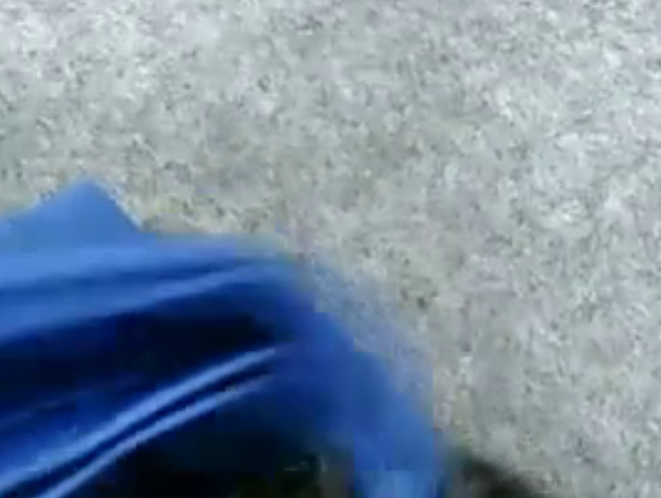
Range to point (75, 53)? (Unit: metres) The camera is 0.249 m from point (75, 53).
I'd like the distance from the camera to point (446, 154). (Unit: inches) It's 9.7 in away.
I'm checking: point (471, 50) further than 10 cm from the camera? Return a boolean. true
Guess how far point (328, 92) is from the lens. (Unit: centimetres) I'd say 25.0 cm.
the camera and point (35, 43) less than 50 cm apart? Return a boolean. true
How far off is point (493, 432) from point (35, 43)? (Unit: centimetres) ~12.8 cm
